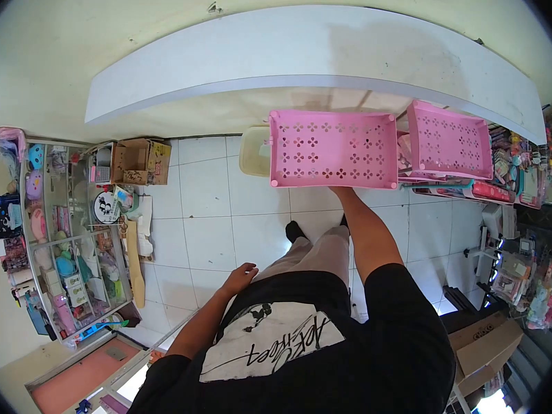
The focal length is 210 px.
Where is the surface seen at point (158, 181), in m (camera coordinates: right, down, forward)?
(-0.851, -0.186, 1.372)

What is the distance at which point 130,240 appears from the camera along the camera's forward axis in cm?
143.1

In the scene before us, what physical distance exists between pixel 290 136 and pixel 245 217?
0.96m

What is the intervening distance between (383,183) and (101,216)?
1873 millimetres

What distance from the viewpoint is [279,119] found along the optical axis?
48.8 centimetres

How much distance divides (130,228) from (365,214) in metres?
1.72

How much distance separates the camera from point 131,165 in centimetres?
147.6

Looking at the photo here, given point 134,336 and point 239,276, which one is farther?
point 134,336

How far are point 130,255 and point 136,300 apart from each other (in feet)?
1.63

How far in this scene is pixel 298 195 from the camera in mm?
1357

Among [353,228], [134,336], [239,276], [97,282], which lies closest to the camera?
[353,228]

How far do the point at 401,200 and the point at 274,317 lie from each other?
3.969 feet

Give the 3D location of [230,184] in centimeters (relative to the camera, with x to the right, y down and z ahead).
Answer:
(-30.1, -14.4, 137.3)

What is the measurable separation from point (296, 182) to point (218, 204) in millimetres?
996

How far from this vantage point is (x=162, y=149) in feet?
4.33

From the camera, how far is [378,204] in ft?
4.14

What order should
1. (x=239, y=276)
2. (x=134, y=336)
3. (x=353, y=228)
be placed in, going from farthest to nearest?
(x=134, y=336)
(x=239, y=276)
(x=353, y=228)

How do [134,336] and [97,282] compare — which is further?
[134,336]

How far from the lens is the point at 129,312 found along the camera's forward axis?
1.58 metres

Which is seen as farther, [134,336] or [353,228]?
[134,336]

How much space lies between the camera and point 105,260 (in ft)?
4.35

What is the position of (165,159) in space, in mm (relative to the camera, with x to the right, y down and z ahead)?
(-800, -344, 1370)

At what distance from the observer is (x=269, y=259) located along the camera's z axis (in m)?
1.37
